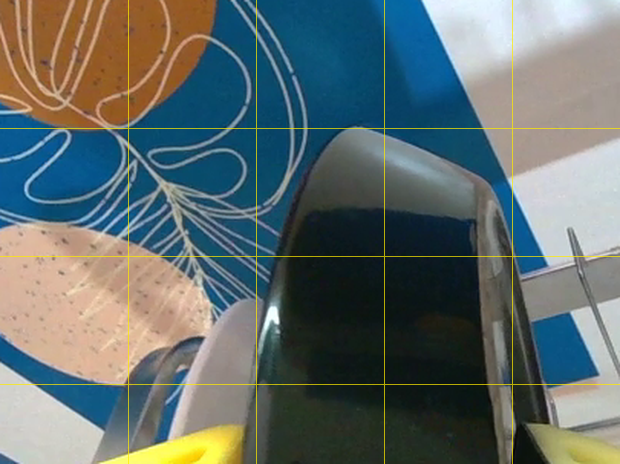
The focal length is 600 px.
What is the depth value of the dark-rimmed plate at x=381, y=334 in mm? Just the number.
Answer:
79
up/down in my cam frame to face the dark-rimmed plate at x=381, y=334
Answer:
up
